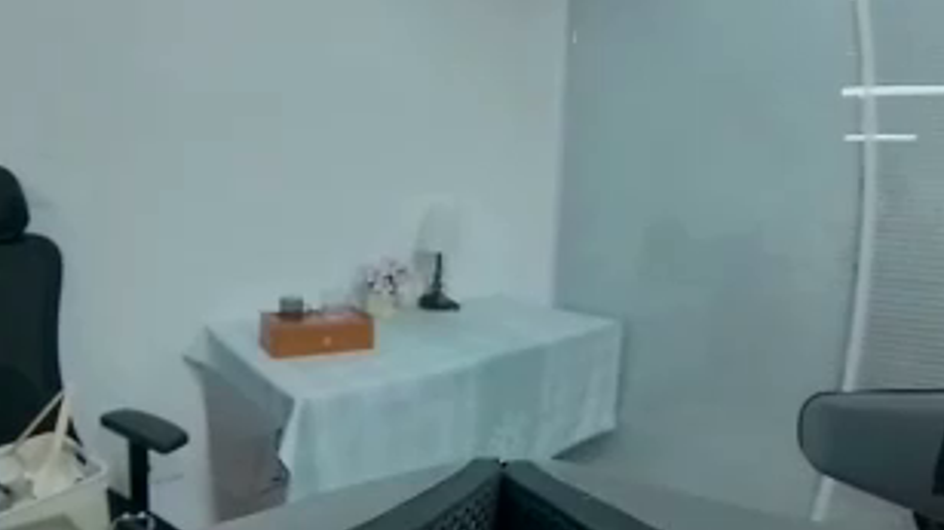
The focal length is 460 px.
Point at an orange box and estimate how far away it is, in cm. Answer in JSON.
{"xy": [320, 332], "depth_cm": 100.1}
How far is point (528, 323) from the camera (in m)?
1.530
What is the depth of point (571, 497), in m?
0.087
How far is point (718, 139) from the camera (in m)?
1.446
